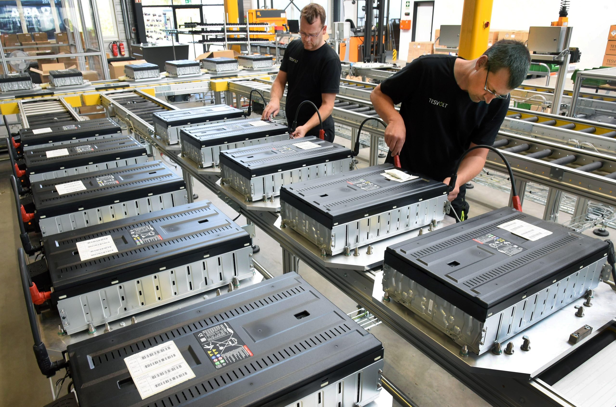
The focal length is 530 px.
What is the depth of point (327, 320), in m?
1.27
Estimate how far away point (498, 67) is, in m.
1.60
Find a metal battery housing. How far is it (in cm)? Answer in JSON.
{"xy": [252, 373], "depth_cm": 114.0}
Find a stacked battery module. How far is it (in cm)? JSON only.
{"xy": [491, 274], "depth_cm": 132.9}
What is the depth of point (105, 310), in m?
1.48
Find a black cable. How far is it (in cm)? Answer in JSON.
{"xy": [489, 147], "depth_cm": 175.2}
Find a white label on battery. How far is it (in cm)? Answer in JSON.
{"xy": [158, 369], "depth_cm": 116.2}
